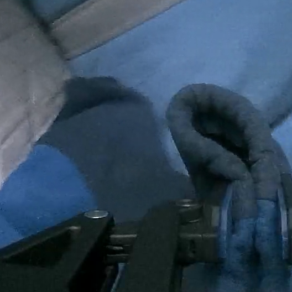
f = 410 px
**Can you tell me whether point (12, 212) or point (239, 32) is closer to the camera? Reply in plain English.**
Measured from the camera, the closer of point (12, 212) and point (239, 32) is point (12, 212).

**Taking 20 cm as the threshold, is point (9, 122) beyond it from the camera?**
yes

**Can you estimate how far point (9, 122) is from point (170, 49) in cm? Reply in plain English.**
In the real scene, point (170, 49) and point (9, 122) are separated by 15.1 cm, point to point.

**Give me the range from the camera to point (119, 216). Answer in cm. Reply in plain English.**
The image puts point (119, 216) at a depth of 29.2 cm.

